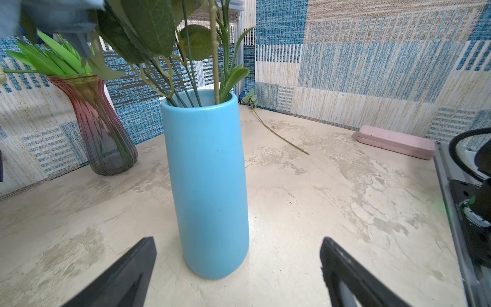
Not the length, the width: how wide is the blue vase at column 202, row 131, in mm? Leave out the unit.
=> 77
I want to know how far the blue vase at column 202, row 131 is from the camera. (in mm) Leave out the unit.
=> 142
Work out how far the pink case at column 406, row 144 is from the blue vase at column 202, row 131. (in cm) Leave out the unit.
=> 57.1
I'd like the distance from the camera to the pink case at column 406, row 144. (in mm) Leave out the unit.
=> 453
